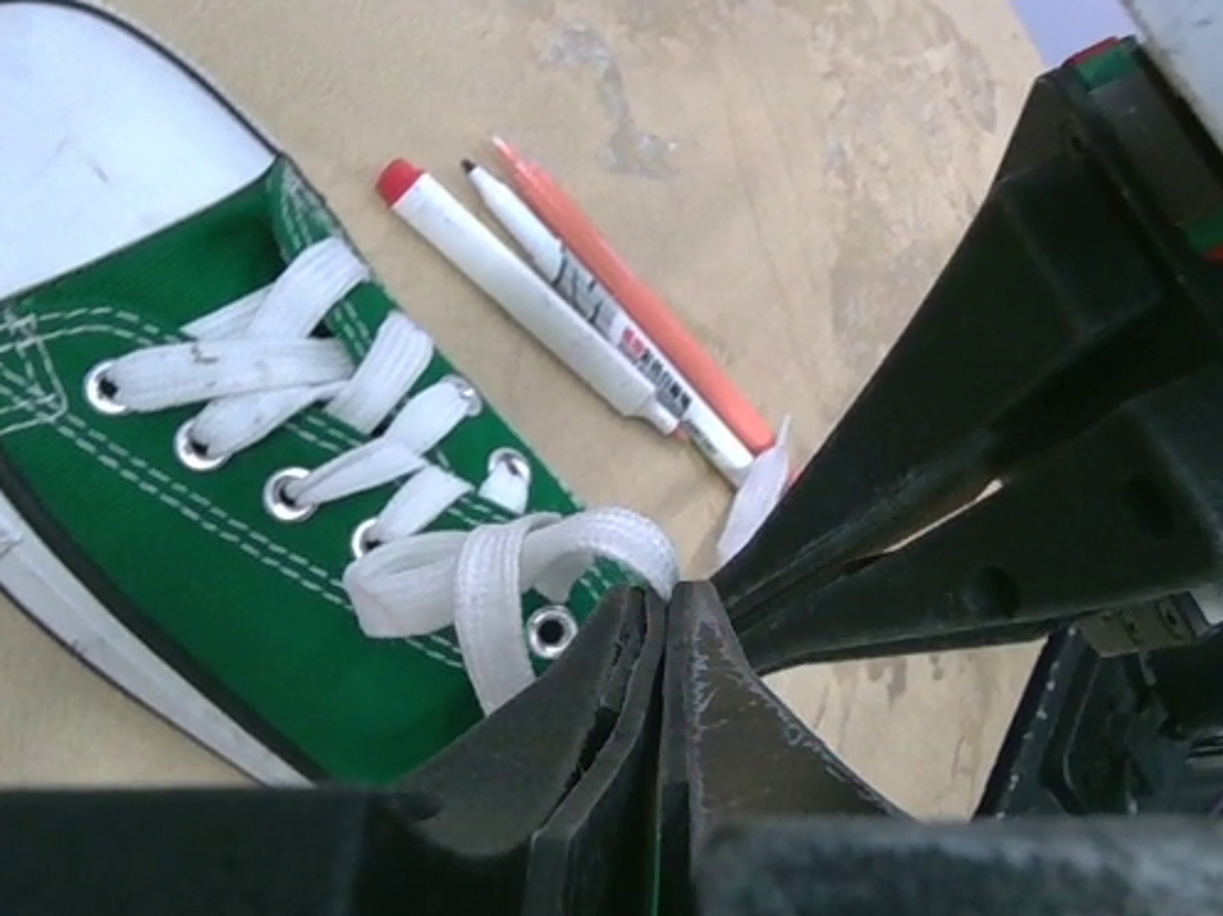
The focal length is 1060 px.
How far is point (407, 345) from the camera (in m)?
0.198
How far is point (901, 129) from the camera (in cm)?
46.8
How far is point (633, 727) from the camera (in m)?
0.090
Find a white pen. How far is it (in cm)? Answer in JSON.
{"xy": [426, 208], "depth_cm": 26.9}
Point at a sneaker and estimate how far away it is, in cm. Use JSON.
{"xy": [195, 449], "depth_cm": 18.3}
